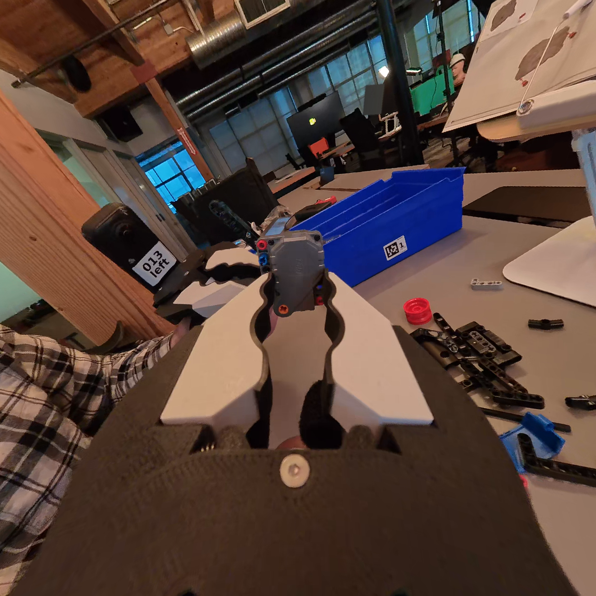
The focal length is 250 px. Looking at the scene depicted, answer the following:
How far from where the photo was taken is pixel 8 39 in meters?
2.90

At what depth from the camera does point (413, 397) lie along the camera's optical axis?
0.223ft

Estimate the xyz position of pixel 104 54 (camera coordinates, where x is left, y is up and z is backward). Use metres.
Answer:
(2.858, 3.601, -3.698)

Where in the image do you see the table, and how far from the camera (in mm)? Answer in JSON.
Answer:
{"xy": [419, 290], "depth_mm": 370}

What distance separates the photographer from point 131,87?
3946 millimetres

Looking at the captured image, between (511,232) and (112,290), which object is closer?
(511,232)

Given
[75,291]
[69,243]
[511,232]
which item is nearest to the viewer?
[511,232]

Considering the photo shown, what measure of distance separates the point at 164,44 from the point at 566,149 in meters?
5.28

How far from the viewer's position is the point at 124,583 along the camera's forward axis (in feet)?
0.12

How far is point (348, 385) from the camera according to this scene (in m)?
0.07

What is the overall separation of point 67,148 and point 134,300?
14.112 ft

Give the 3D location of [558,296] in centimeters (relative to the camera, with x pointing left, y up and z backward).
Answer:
(-27.5, 0.1, -26.4)

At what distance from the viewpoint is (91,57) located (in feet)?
11.98

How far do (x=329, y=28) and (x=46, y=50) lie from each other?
4.54 meters

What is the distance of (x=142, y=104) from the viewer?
4.92m

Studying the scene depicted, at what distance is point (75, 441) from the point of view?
0.949 ft

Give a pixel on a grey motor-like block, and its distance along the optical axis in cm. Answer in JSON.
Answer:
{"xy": [295, 274], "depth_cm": 14.6}

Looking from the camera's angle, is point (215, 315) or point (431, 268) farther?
point (431, 268)

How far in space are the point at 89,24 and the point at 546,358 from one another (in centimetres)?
546.1
